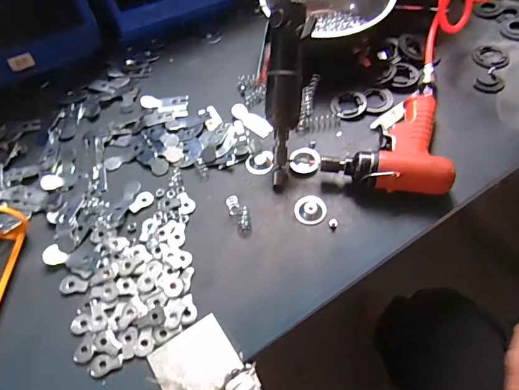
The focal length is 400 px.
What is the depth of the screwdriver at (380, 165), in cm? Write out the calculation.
Edges: (320, 166), (455, 166)
Actual size across the view: about 16.2 cm
Size in the image = 455 - 320 = 135 px
Distance = focal length * actual size / size in the image = 400 * 16.2 / 135 = 48.0 cm
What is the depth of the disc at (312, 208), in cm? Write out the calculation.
Edges: (293, 210), (327, 210)
Actual size across the view: about 3.8 cm
Size in the image = 327 - 293 = 34 px
Distance = focal length * actual size / size in the image = 400 * 3.8 / 34 = 44.7 cm
